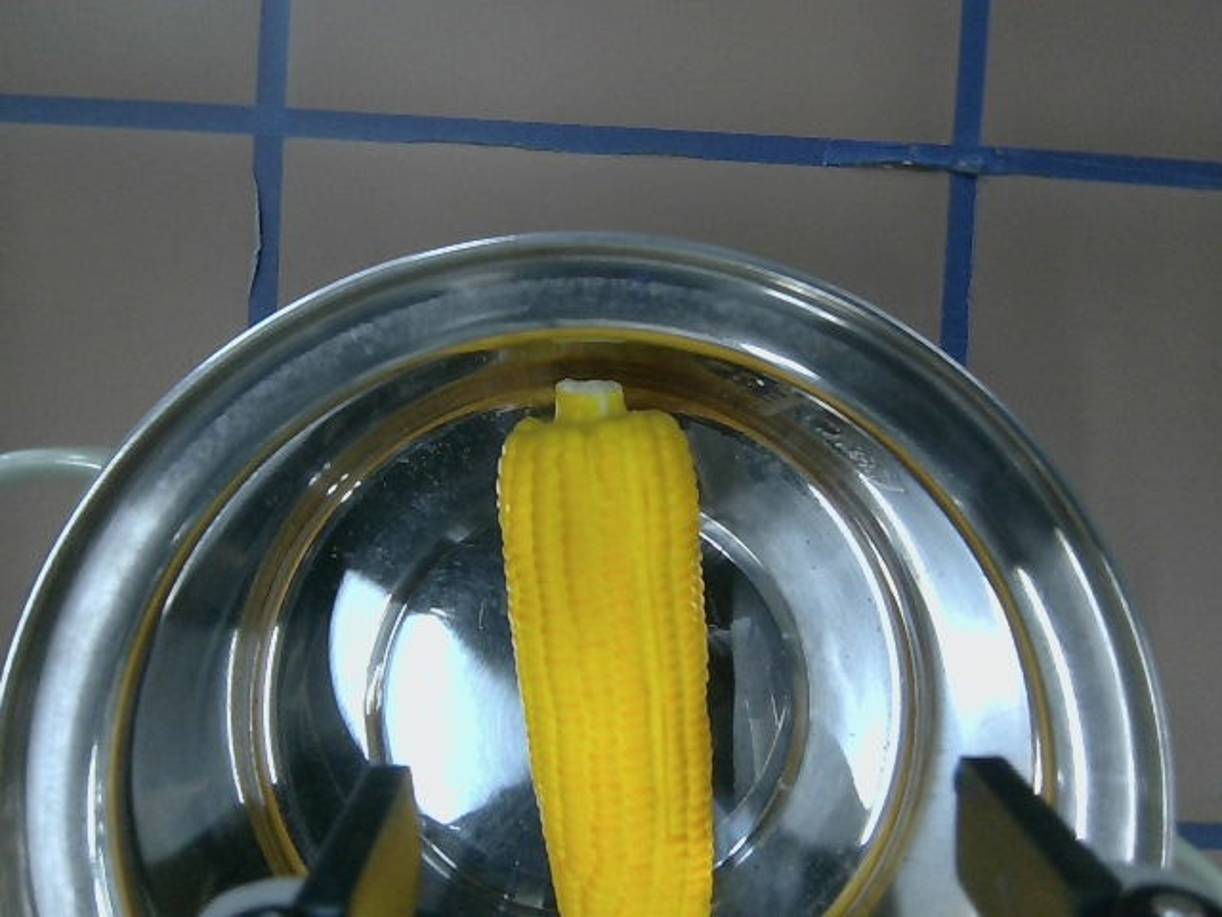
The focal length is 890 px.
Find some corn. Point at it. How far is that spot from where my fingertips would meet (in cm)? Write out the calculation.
Where the fingertips would meet: pixel (681, 781), depth: about 16.0 cm
Corn: pixel (600, 511), depth: about 21.2 cm
Ahead = object depth - fingertip depth = 21.2 - 16.0 = 5.2 cm
Right of the fingertips: about -1.5 cm
Down from the fingertips: about -4.6 cm
Distance = sqrt(ahead^2 + right^2 + down^2) = sqrt(5.2^2 + (-1.5)^2 + (-4.6)^2) = 7.1 cm
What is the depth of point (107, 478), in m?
0.168
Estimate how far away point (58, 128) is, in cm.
29.9
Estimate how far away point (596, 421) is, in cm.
21.4
